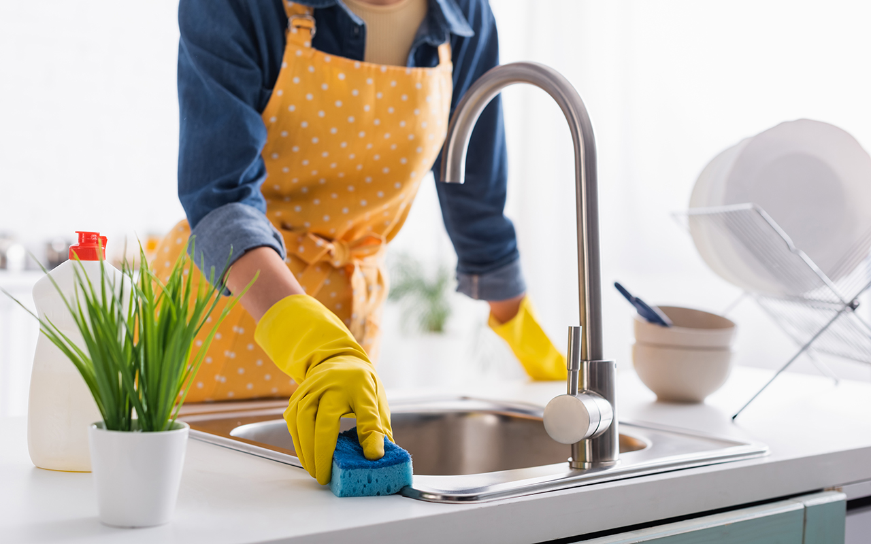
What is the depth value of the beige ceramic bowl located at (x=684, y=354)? 1.62 m.
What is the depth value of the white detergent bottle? 1.12 m.
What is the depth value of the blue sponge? 1.06 m.
